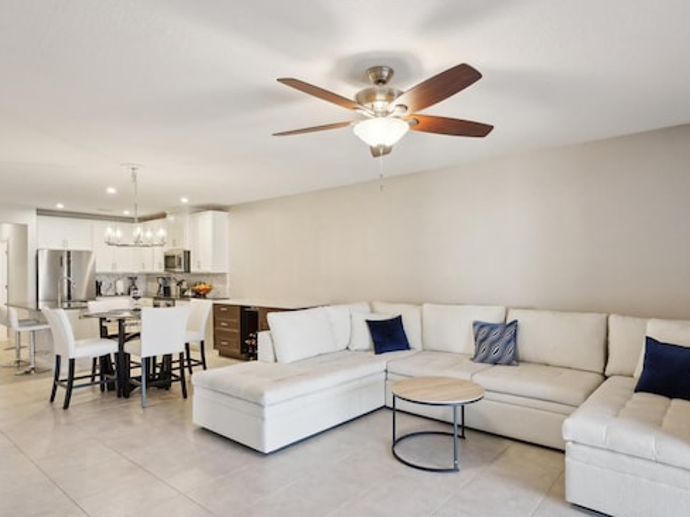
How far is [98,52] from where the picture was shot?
7.81ft

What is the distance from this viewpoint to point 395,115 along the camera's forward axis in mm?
2576

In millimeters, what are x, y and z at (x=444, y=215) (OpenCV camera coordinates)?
(1136, -487, 4911)

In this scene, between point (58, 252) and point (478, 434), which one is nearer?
point (478, 434)

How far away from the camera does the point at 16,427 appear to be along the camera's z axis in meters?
4.00

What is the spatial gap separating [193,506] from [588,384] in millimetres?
2812

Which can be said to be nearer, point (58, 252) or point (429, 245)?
point (429, 245)

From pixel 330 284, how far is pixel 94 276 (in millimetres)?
5127

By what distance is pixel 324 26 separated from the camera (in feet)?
6.79

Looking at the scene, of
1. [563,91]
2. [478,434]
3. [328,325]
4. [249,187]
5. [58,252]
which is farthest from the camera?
[58,252]

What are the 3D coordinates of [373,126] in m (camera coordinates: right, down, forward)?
(0.17, -0.73, 2.43)

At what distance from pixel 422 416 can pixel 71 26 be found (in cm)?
361

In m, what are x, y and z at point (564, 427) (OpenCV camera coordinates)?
(1.27, 0.97, 2.44)

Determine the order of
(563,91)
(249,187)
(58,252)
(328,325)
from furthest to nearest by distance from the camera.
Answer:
(58,252) > (249,187) > (328,325) > (563,91)

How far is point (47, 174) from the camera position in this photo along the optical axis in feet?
17.3

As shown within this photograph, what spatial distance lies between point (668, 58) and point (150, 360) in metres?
5.45

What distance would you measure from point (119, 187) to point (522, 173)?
5013mm

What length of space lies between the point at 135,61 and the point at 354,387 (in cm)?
286

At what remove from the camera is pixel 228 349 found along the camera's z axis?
268 inches

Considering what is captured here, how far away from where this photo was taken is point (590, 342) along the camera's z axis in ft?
11.7

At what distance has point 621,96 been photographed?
285cm

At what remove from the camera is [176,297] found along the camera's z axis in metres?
8.47

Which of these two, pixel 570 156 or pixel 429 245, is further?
pixel 429 245
